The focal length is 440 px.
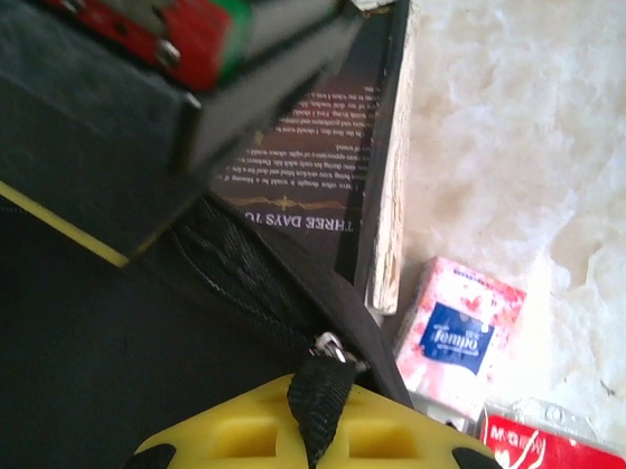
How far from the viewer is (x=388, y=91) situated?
27.4 centimetres

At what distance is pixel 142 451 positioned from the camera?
0.203ft

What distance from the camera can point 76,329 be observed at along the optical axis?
7.63 inches

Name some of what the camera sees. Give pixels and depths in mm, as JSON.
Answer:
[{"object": "Tempo tissue pack", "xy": [460, 333], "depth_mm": 229}]

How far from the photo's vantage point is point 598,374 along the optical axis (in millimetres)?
246

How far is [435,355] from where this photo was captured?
0.743 ft

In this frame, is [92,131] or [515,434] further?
[515,434]

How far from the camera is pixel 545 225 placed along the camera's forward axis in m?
0.270

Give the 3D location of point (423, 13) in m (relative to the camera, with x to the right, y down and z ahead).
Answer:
(0.079, -0.158, 0.316)

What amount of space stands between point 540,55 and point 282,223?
21.3cm

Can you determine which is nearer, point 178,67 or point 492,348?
point 178,67

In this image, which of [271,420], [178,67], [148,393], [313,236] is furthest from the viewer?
[313,236]

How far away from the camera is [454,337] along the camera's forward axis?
22.8cm

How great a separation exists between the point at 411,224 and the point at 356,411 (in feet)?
0.692

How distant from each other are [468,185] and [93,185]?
0.244m

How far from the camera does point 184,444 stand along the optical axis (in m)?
0.064

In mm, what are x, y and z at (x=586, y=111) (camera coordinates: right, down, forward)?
(180, -81, 289)

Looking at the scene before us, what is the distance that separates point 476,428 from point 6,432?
0.770ft
